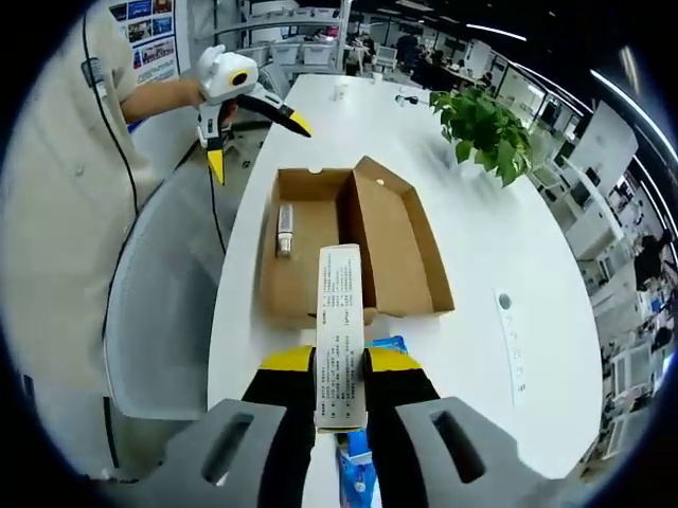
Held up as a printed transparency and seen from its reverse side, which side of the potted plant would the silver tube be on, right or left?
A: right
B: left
A
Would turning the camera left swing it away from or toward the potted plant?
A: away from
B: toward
A
